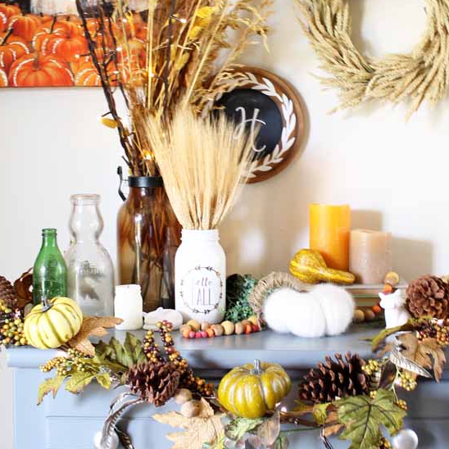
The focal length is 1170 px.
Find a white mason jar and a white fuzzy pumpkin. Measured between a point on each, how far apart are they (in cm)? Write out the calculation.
White mason jar: at (201, 276), depth: about 224.5 cm
White fuzzy pumpkin: at (310, 310), depth: about 218.9 cm
Difference in the image plane: about 21.5 cm
Depth difference = 224.5 - 218.9 = 5.6 cm
Total distance = sqrt(difference in the image plane^2 + depth difference^2) = sqrt(21.5^2 + 5.6^2) = 22.2 cm
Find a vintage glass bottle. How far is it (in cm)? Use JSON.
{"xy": [148, 242], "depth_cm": 233.3}
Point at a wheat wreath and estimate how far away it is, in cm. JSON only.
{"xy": [337, 23], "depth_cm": 242.7}
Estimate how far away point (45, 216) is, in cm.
254.2
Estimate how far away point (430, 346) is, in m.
2.051
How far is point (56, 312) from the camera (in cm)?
210.7
